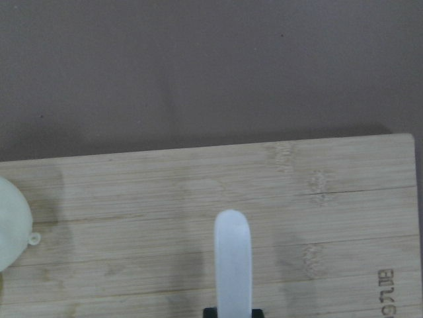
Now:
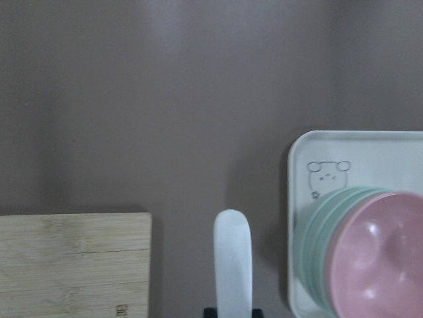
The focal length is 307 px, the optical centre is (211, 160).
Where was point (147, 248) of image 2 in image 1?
[413, 185]
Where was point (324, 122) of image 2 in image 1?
out of view
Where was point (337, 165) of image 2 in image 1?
out of view
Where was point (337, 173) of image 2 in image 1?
out of view
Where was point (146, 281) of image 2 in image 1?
[416, 235]
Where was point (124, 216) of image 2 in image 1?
[375, 137]
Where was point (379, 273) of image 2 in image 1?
out of view
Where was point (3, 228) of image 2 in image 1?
[215, 160]
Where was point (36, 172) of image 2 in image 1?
[241, 86]
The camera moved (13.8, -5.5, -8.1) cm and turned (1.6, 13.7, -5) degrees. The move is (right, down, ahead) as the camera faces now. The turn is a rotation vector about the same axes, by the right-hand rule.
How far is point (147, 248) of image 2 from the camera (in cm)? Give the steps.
Same point in image 1: (413, 185)
Lens distortion: small
Corrected for the turn = (413, 185) rotated by (-1.6, -13.7, 5) degrees = (318, 203)
Disparity in x = 318 − 147 = 171 px
Pixels from centre = 318 − 211 = 107 px
Depth = (focal length × move right − pixels from centre × move ahead) ÷ disparity = (307 × 13.8 − 107 × (-8.1)) ÷ 171 = (4236.6 − (-866.7)) ÷ 171 = 5103.3 ÷ 171 = 29.8 cm
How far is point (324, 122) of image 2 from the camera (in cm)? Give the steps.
Same point in image 1: out of view, so can't triangulate
Depth by eye ≈ 37.1 cm
